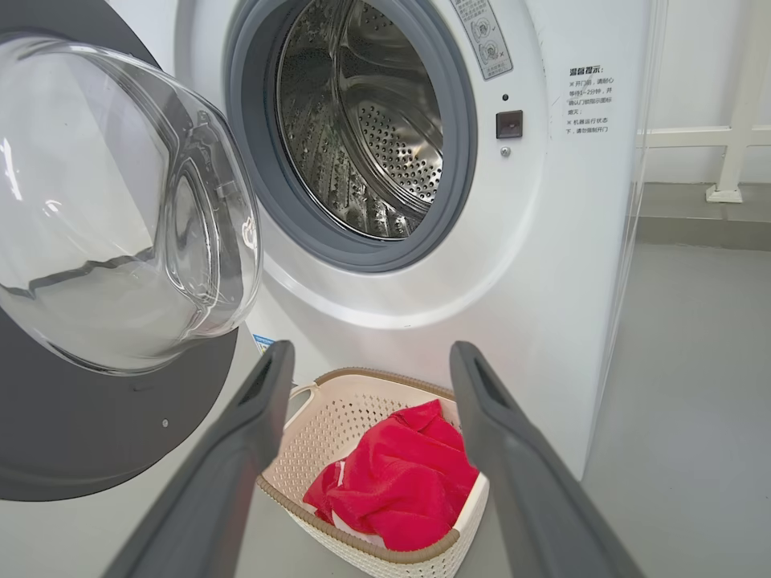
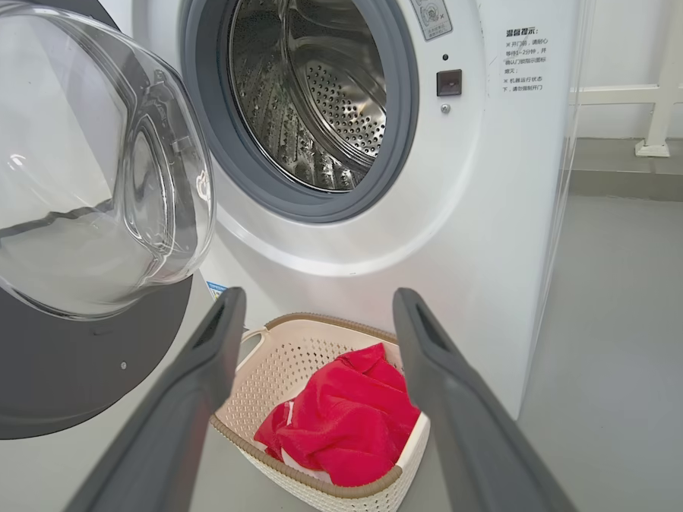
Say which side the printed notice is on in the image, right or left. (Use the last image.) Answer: Right.
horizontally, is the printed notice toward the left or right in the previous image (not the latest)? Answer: Right.
